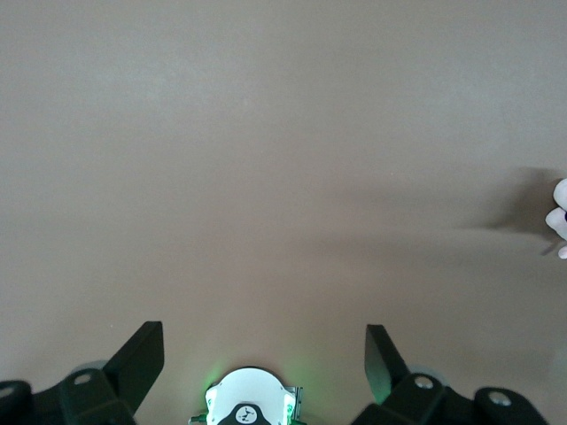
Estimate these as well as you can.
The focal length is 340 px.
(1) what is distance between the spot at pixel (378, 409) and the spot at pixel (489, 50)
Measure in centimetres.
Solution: 63 centimetres
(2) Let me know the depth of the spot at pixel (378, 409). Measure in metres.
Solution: 0.09 metres
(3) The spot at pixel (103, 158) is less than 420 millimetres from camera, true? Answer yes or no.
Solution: No
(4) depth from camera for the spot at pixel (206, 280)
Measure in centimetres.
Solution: 64 centimetres
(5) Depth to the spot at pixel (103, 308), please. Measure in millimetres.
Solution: 662 millimetres
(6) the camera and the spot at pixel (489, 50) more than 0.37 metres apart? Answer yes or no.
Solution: Yes
